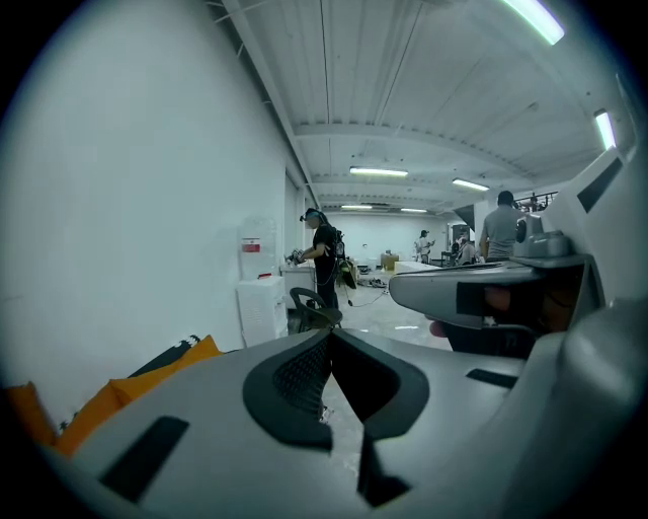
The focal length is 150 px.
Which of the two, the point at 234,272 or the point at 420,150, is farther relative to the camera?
the point at 420,150

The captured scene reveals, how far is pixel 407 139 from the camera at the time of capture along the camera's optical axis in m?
1.893

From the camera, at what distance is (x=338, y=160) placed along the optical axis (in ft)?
10.020

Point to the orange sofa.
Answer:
(131, 385)

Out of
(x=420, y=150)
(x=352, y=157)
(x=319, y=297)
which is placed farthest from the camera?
(x=352, y=157)

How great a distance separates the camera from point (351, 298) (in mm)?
3146

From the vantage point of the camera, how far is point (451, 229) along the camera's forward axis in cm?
409.0

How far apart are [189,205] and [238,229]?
500 mm

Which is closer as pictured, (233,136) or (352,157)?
(233,136)

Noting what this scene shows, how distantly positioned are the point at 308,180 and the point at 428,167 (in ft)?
9.682

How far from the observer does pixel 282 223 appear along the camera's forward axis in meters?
2.283

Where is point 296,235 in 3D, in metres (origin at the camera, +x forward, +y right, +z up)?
(3.742, -0.697, 0.465)

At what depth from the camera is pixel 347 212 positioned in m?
4.391

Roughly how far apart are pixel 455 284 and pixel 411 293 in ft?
0.103

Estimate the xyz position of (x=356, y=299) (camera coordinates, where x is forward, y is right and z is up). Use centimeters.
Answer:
(308.6, 68.0, -94.4)

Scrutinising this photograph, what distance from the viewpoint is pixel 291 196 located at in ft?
10.752

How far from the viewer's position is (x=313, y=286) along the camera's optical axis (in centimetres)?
212.6

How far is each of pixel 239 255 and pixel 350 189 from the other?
12.102 feet
